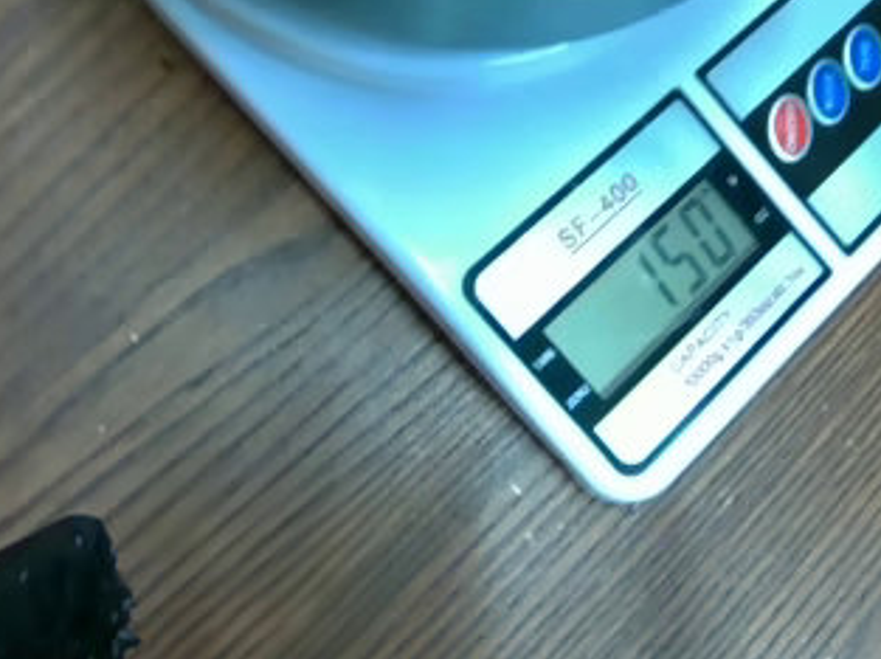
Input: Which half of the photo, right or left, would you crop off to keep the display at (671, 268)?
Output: left
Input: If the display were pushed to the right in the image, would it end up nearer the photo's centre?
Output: no
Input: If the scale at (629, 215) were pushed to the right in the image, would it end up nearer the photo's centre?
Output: no
